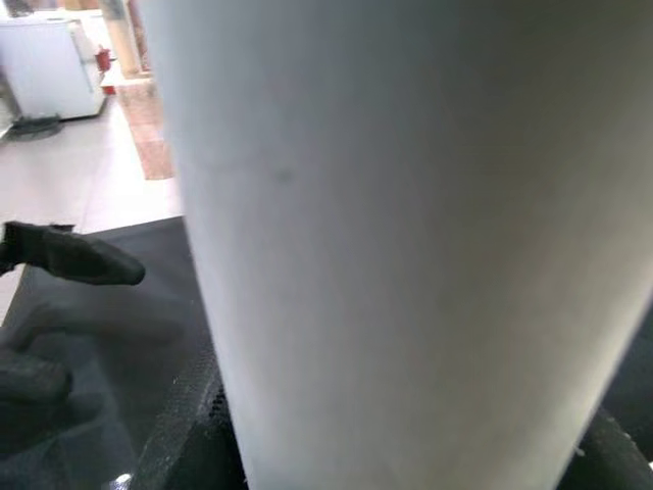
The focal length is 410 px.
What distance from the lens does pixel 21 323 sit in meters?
0.247

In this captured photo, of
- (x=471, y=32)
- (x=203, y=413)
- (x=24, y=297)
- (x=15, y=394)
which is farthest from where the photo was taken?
(x=24, y=297)

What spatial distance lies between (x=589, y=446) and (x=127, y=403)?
0.197 metres

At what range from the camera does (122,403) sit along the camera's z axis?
19.7 cm

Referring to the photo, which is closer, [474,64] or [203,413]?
[474,64]

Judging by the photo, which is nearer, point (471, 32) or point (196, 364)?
point (471, 32)

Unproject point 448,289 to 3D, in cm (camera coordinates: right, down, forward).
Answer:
(1.3, 0.5, 4.6)

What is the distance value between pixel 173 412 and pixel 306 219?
0.041 metres

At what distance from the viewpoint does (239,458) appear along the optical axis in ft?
0.222

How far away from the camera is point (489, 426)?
2.23 inches

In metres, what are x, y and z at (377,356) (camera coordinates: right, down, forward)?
(0.006, 0.015, 0.052)

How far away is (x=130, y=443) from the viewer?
0.182 metres

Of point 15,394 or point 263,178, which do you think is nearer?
point 263,178

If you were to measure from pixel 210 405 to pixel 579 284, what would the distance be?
54 millimetres

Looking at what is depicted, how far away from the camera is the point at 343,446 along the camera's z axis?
6.1 cm

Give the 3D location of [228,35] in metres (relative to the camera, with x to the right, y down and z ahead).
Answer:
(-0.009, -0.019, 0.038)

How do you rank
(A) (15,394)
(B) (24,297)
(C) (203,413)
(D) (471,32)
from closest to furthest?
1. (D) (471,32)
2. (C) (203,413)
3. (A) (15,394)
4. (B) (24,297)

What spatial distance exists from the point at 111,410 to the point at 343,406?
0.181 meters

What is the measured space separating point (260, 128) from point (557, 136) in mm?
28

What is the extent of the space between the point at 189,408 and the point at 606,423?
0.065m

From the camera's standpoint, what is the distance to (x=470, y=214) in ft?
0.136

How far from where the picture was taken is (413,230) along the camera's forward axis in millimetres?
43

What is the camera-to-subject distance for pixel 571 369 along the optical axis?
5.2 cm
